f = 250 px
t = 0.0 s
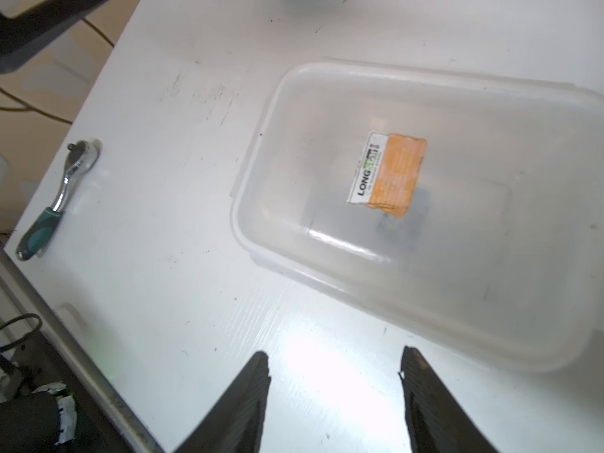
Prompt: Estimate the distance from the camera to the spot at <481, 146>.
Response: 17.7 centimeters

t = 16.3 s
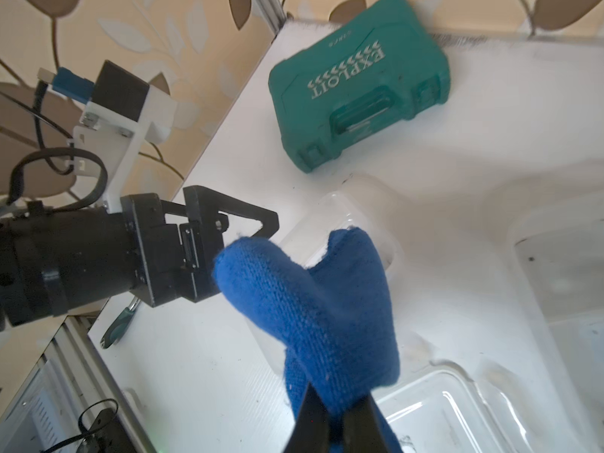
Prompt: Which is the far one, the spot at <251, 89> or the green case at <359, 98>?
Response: The spot at <251, 89>

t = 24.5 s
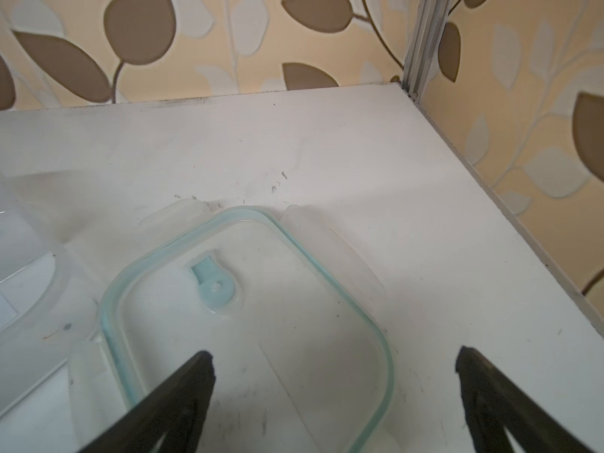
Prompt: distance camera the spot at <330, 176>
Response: 31.2 centimeters

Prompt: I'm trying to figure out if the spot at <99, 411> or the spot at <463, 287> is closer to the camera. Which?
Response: The spot at <99, 411>

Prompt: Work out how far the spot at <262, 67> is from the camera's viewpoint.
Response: 44.9 centimeters

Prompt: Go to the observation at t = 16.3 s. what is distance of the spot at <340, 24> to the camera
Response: 48.2 centimeters

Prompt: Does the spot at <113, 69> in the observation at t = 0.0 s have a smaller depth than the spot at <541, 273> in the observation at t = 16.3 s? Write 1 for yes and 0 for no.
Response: 0

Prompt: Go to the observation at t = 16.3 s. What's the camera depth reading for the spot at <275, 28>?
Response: 59.3 centimeters

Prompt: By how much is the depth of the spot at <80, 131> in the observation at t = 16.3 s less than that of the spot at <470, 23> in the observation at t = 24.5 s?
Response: 11.9 centimeters

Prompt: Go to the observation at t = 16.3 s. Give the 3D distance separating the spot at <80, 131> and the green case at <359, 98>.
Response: 29.5 centimeters

